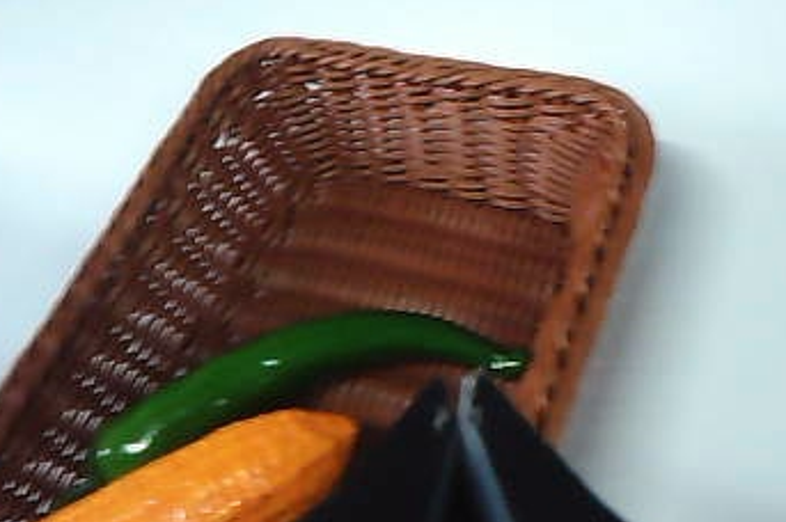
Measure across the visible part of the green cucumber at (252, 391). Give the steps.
True size ~ 13.9 cm
Edge pixels: (97, 435), (473, 331)
Size in pixels = sqrt((473 - 97)**2 + (435 - 331)**2) = 390 px
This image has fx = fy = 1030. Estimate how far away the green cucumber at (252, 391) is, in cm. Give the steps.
Distance = focal length * true size / size in pixels = 1030 * 13.9 / 390 = 36.7 cm
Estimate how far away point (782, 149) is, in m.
0.440
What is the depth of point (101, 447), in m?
0.366
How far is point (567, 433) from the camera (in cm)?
38.6
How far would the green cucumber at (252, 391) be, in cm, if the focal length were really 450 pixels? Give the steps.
Distance = focal length * true size / size in pixels = 450 * 13.9 / 390 = 16.0 cm
